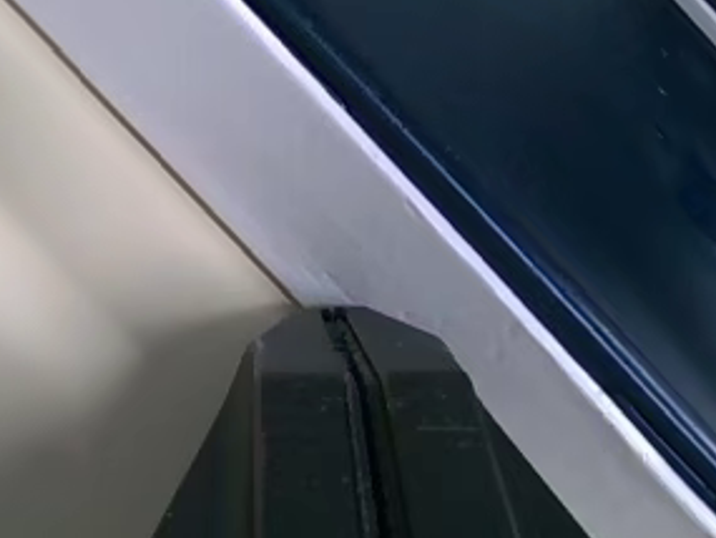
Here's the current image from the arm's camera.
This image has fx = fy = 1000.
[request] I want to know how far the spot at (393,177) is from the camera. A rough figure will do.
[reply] around 0.09 m
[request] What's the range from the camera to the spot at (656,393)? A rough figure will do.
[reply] around 0.10 m
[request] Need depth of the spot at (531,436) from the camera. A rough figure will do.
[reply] around 0.10 m
